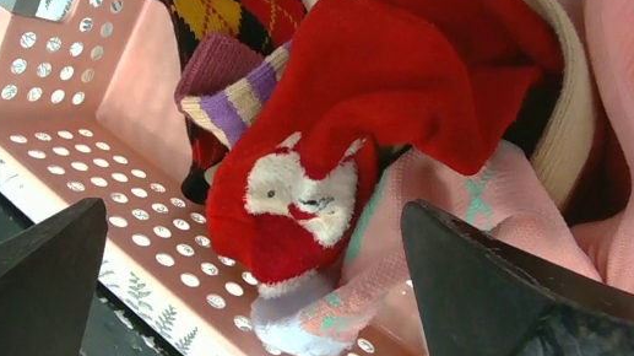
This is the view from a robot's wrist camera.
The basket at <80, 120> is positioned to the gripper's left.
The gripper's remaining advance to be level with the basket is 5.3 inches.
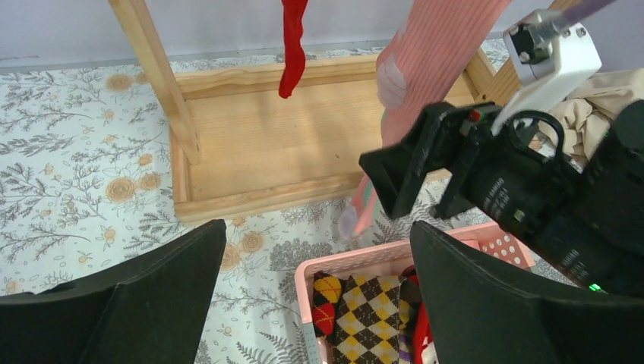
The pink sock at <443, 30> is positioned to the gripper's right.
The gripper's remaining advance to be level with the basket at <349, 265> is 4.4 inches.
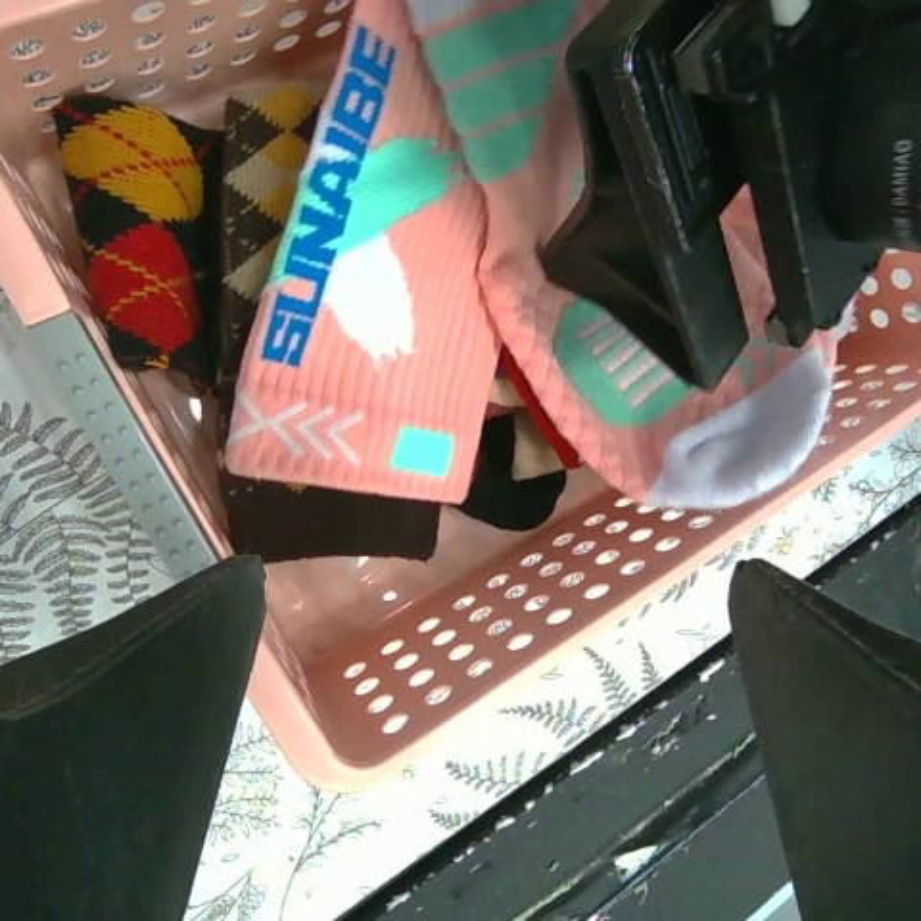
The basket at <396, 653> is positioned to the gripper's left.
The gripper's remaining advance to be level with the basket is 2.0 inches.
